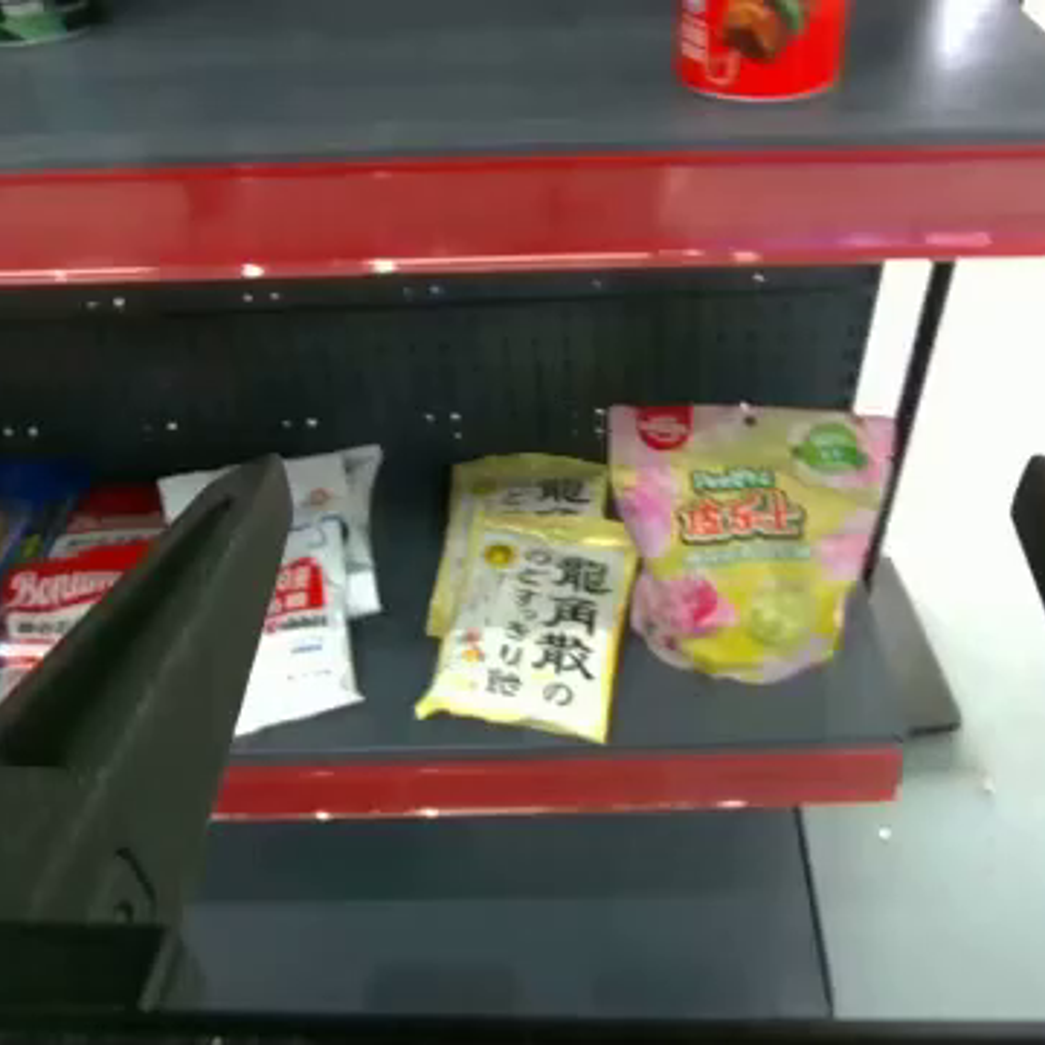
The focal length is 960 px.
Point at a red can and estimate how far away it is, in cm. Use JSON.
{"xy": [761, 44], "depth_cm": 34.9}
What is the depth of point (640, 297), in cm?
75.0
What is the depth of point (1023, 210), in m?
0.353
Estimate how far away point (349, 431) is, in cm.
83.0
